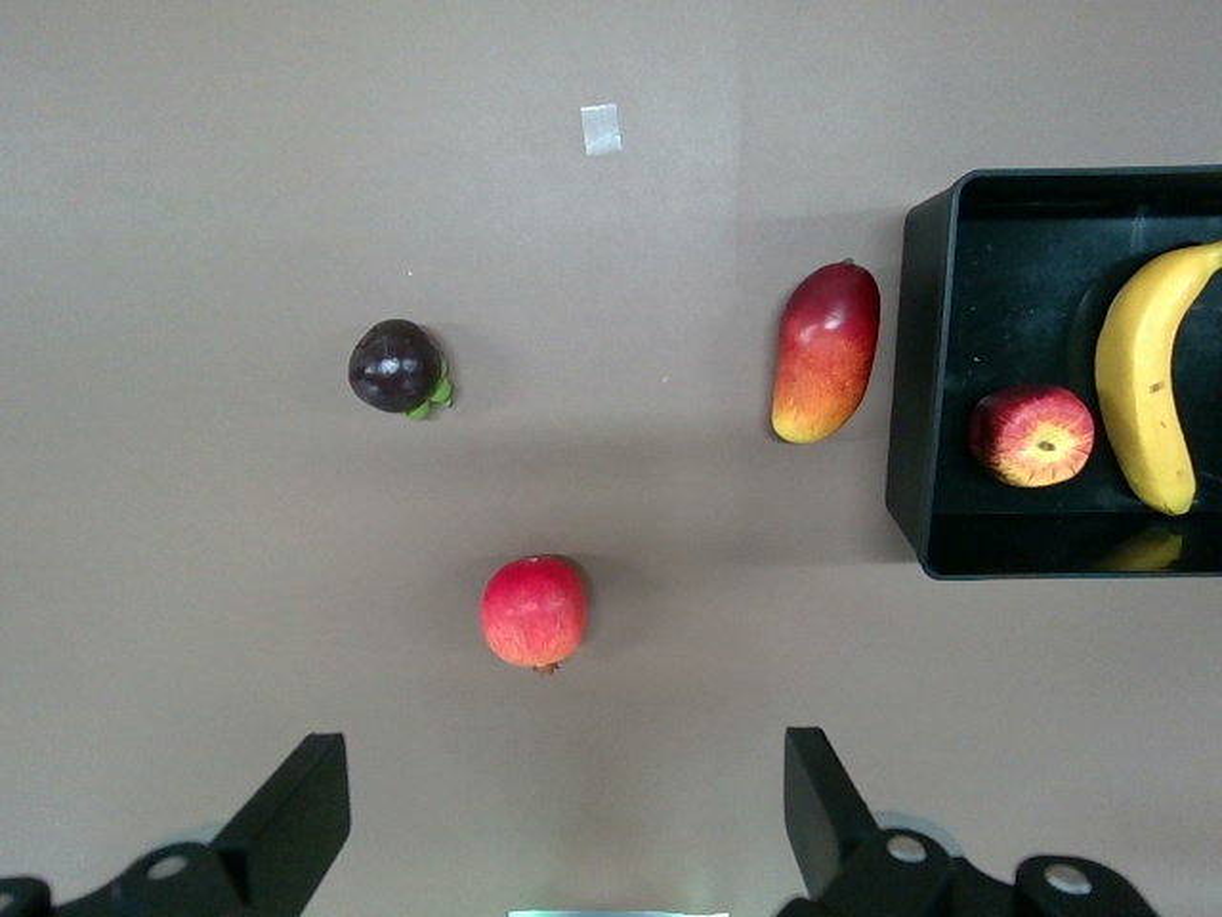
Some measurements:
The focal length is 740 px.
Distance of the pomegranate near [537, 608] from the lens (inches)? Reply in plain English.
In camera coordinates, the pomegranate near [537, 608] has a depth of 20 in.
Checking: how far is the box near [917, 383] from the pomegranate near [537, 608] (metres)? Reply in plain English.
The distance of the box near [917, 383] from the pomegranate near [537, 608] is about 0.29 m.
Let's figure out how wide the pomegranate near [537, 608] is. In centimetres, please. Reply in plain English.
The pomegranate near [537, 608] measures 8 cm across.
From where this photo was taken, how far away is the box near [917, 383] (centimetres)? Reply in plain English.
From the viewpoint of this photo, the box near [917, 383] is 47 cm away.
